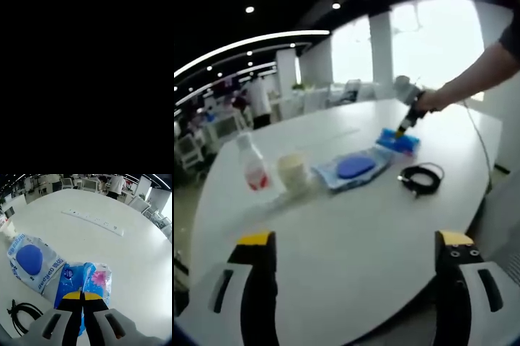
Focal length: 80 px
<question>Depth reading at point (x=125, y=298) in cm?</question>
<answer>16.4 cm</answer>
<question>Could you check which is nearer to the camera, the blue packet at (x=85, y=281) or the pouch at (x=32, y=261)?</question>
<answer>the blue packet</answer>
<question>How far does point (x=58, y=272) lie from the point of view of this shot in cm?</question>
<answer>15.4 cm</answer>
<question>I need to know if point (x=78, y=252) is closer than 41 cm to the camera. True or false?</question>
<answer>true</answer>
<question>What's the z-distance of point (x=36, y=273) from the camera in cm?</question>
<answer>15.4 cm</answer>
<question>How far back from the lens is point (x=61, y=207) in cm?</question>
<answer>32.4 cm</answer>
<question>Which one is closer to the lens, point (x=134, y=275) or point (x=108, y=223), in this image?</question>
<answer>point (x=134, y=275)</answer>
